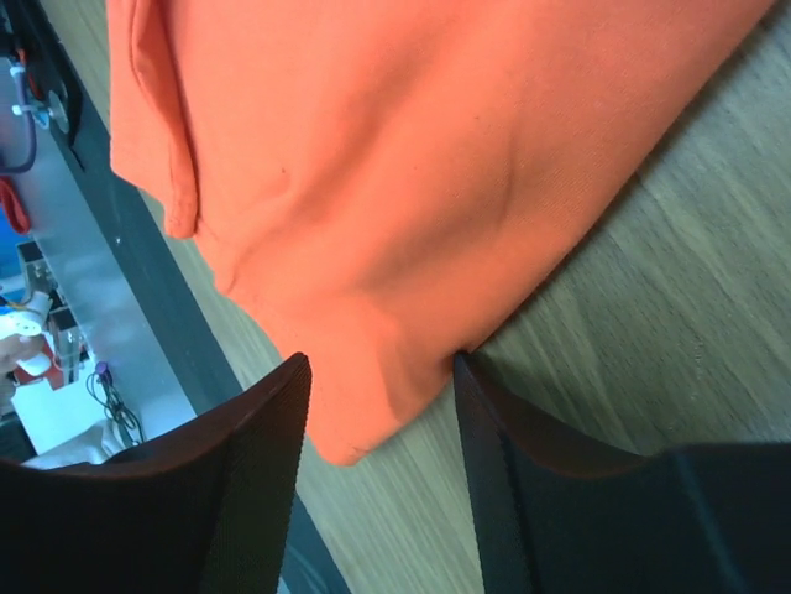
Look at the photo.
Looking at this frame, how far are the fingertips from the cloth at column 380, row 170? Answer in a sentence.

Measured at the fingertips, my distance to the cloth at column 380, row 170 is 2.2 inches.

